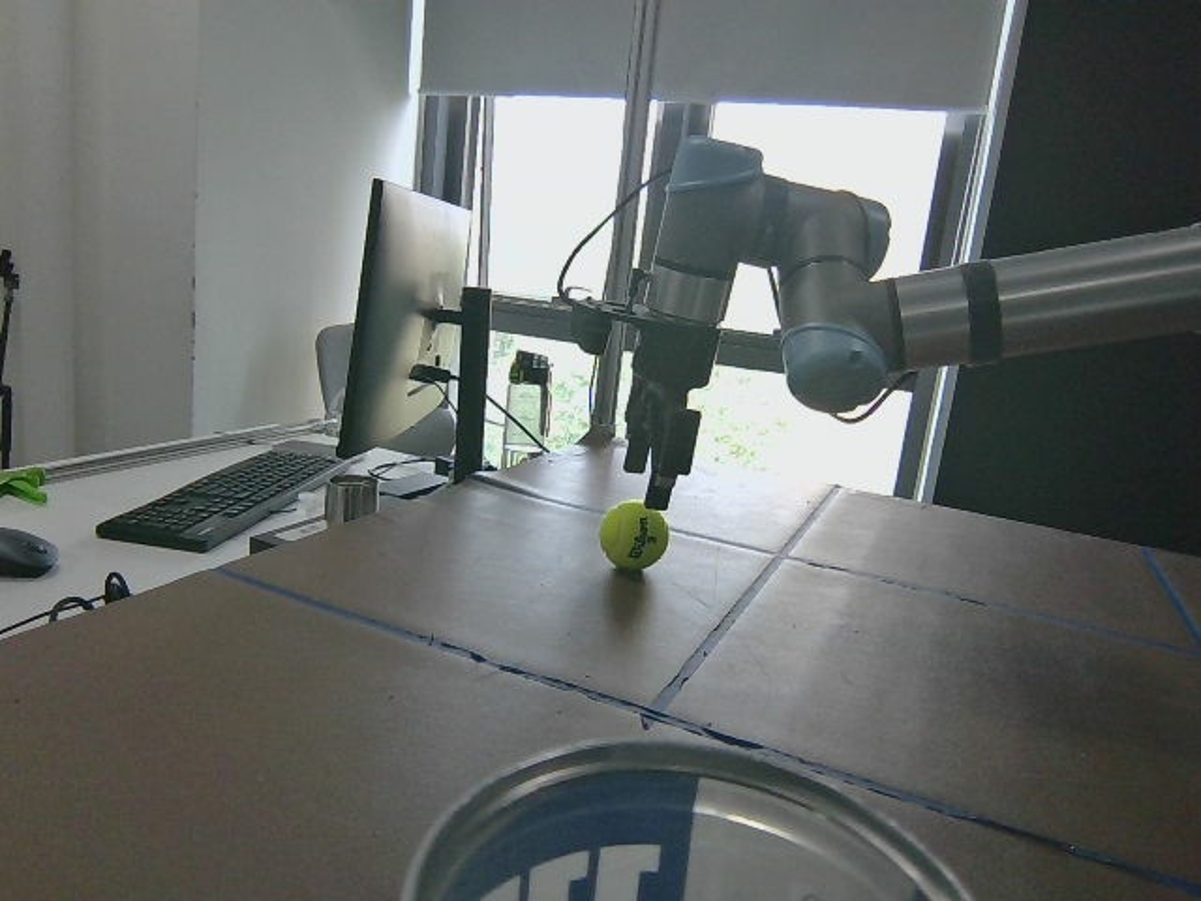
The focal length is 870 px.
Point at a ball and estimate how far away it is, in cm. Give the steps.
Location: (635, 534)
Endpoints: (607, 553), (661, 516)
Span in the image = √((661 - 607)² + (553 - 516)²) = 65 px
True span ≈ 6.2 cm
Distance from the camera = focal length · true span / span in the image = 870 · 6.2 / 65 = 83.0 cm
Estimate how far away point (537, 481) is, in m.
1.135
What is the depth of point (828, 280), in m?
0.679
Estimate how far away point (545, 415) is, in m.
1.433
